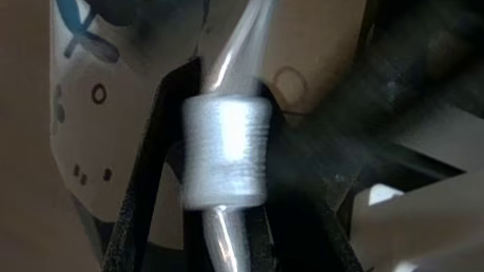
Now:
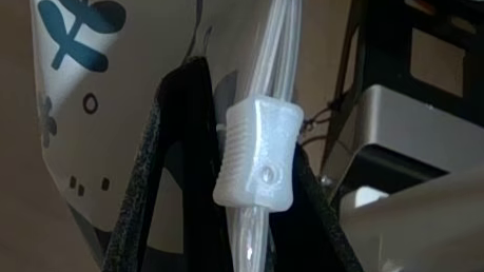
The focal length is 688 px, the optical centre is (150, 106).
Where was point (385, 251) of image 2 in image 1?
[399, 250]
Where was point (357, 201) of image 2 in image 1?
[371, 199]
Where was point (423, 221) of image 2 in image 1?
[439, 221]
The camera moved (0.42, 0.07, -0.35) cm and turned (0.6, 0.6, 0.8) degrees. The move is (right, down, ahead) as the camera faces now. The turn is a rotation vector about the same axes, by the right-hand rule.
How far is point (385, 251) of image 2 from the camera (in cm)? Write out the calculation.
Same point in image 1: (399, 250)
Lens distortion: small
Corrected for the turn = (399, 250) rotated by (-0.6, -0.6, -0.8) degrees = (393, 254)
Disparity in x = 393 - 385 = 8 px, too small to triangulate
Depth ≈ 43.9 cm
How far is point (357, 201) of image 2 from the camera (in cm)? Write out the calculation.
Same point in image 1: (371, 199)
Lens distortion: small
Corrected for the turn = (371, 199) rotated by (-0.6, -0.6, -0.8) degrees = (365, 203)
Disparity in x = 365 - 357 = 8 px, too small to triangulate
Depth ≈ 49.2 cm
